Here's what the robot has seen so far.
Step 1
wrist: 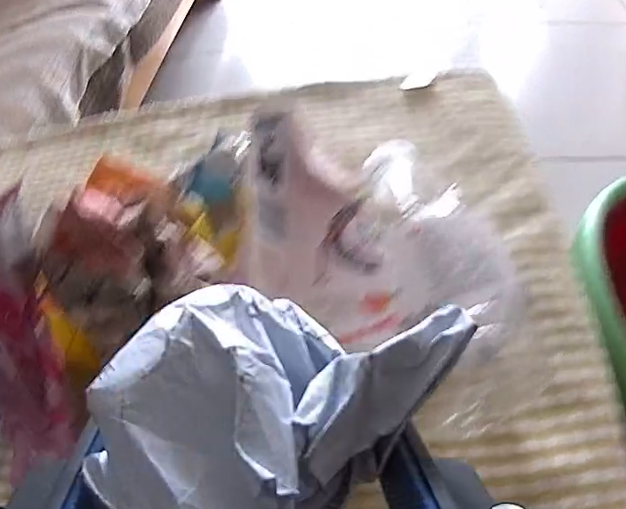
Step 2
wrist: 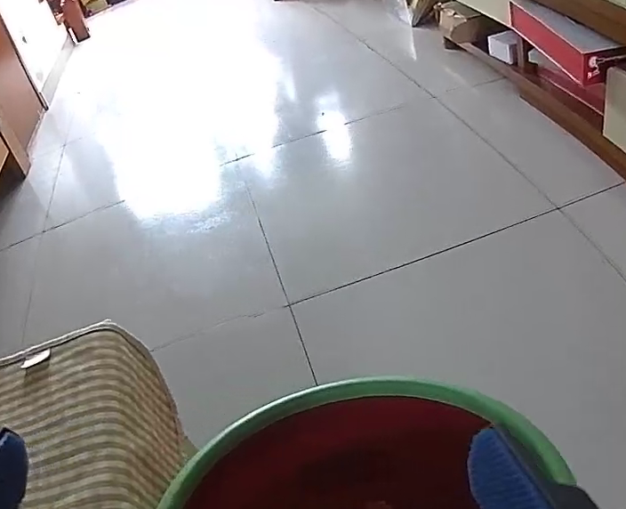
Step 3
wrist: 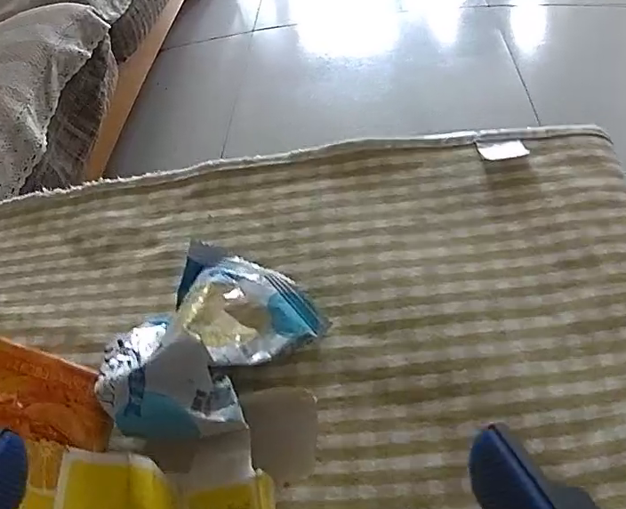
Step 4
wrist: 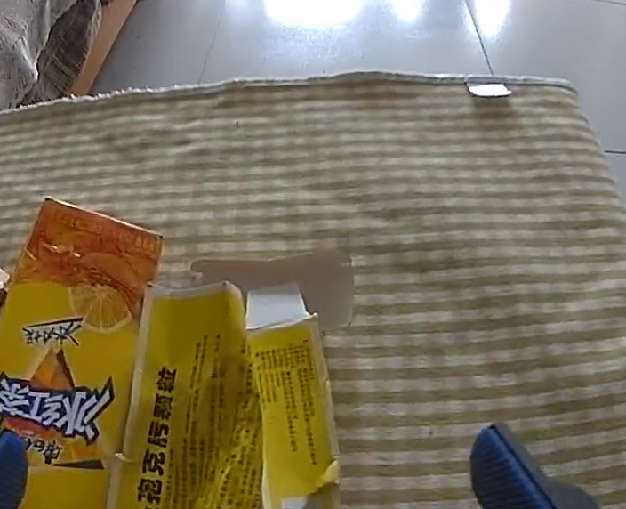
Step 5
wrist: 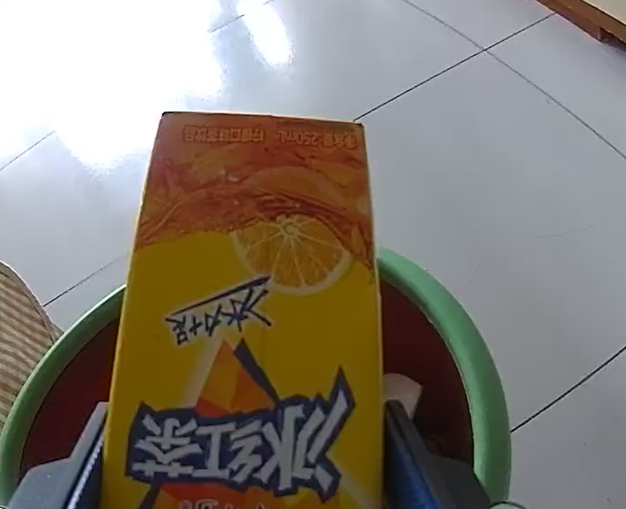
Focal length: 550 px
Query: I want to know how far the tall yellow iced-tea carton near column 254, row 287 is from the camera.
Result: roughly 11.5 cm
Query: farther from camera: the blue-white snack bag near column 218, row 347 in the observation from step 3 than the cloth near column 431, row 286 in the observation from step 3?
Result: no
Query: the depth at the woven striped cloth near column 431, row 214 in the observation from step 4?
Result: roughly 26.1 cm
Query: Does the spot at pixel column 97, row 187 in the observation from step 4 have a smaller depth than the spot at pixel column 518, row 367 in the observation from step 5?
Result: yes
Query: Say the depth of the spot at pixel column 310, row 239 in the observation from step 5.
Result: roughly 12.3 cm
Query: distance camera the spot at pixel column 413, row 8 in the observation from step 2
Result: roughly 193.1 cm
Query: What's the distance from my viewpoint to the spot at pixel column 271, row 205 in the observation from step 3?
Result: roughly 27.3 cm
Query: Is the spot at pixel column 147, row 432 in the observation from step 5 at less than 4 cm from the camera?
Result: no
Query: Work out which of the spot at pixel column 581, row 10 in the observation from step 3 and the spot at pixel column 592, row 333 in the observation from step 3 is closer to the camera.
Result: the spot at pixel column 592, row 333 in the observation from step 3
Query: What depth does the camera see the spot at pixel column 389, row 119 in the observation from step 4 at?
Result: roughly 30.5 cm
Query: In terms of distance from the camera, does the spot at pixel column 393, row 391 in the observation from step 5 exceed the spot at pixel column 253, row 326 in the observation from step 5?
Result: yes
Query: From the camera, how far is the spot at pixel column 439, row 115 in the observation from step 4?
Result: roughly 30.5 cm
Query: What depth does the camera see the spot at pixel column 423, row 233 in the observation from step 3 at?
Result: roughly 24.4 cm
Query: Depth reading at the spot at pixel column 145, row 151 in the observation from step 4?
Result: roughly 30.3 cm
